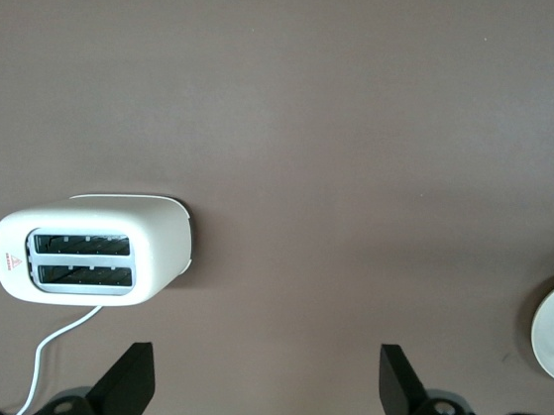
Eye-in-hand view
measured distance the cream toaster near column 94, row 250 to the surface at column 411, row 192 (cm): 48
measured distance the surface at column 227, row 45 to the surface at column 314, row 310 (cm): 45
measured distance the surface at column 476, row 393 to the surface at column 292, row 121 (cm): 56
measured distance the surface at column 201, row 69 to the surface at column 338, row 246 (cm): 35
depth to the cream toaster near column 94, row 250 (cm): 54
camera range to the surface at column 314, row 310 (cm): 65
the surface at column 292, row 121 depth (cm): 61
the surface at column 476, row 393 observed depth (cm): 64
